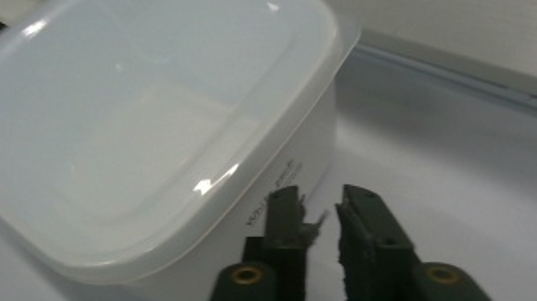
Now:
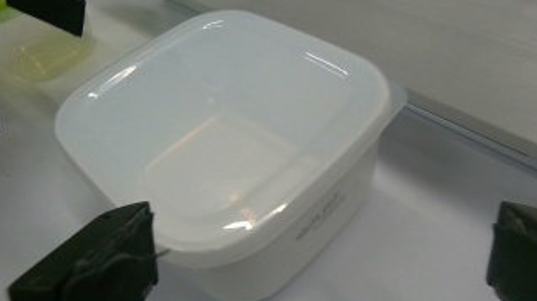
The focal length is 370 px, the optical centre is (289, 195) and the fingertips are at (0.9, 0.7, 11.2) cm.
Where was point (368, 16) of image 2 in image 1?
out of view
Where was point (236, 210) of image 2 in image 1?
[163, 199]
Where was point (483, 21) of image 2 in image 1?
out of view
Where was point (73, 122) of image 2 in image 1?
out of view
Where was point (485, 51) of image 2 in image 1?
out of view
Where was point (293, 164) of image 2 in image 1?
[229, 129]
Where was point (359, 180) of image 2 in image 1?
[317, 141]
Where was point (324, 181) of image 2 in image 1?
[268, 147]
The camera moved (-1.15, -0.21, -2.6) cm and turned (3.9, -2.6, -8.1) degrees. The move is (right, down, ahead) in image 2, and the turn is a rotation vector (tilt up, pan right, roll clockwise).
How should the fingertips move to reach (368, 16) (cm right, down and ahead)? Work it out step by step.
Match in image 1: out of view, so can't triangulate
Depth by eye: about 26.1 cm
Right of the camera: about 5.6 cm
Down from the camera: about -12.8 cm
Offset = (right, down, depth) - fingertips = (5.6, -12.8, 26.1) - (0.9, 0.7, 11.2) = (4.7, -13.5, 14.9) cm
Would closing now pinch that exact spot? no
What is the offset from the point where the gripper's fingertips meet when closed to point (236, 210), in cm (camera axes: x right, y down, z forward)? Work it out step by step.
Match in image 1: (163, 199)
Lens distortion: small
With the camera's turn undone = (163, 199) rotated by (-3.9, 2.6, 8.1) degrees = (180, 208)
Parallax in x = 180 - 236 = -56 px
Pixels from centre = 180 - 289 = -109 px
Depth = (focal length * move right - pixels from centre * move ahead) / parallax = (370 * (-1.15) - (-109) * (-2.6)) / (-56) = (-425.5 - 283.4) / (-56) = -708.9 / (-56) = 12.7 cm
Right of the camera = (x - centre x) * depth / focal length = (236 - 289) * 12.7 / 370 = -1.8 cm
Down from the camera = (y - centre y) * depth / focal length = (210 - 195) * 12.7 / 370 = 0.5 cm
Offset = (right, down, depth) - fingertips = (-1.8, 0.5, 12.7) - (0.9, 0.7, 11.2) = (-2.7, -0.2, 1.5) cm
Would closing now pinch that exact spot? maybe
